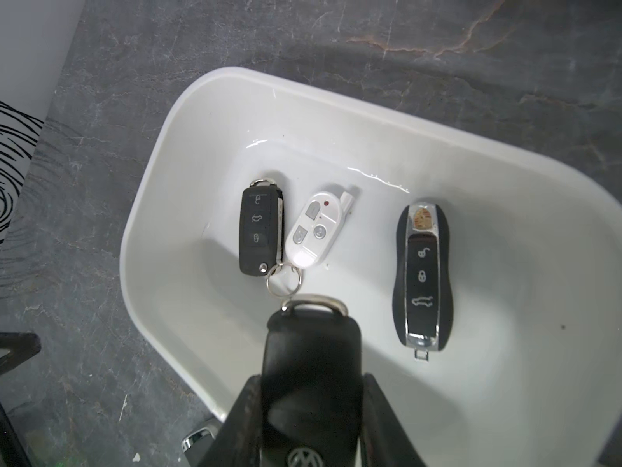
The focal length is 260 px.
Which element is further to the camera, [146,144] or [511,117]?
[146,144]

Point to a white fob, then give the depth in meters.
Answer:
(318, 230), 0.182 meters

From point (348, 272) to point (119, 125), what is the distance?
1.033 feet

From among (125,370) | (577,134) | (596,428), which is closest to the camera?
(596,428)

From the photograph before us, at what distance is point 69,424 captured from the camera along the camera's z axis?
29.4 centimetres

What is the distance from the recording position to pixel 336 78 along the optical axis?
7.91 inches

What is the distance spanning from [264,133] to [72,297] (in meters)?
0.307

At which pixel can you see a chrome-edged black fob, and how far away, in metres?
(423,279), 0.146 metres

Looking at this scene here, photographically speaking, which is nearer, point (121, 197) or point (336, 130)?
point (336, 130)

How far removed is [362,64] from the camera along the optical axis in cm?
19.5

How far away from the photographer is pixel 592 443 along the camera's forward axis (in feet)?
0.277

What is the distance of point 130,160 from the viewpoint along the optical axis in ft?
0.960

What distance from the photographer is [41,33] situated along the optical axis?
0.381 m

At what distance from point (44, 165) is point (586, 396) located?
560mm

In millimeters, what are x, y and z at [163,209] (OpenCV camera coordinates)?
(-111, -16, 195)

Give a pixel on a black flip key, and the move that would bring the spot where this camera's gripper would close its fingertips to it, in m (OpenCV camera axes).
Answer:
[260,232], offset (-0.038, -0.051, 0.099)

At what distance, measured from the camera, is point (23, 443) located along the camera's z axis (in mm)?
325

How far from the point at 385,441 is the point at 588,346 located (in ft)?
0.281

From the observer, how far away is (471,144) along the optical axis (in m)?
0.106

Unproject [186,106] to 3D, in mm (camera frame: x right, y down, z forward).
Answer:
(-84, -80, 177)
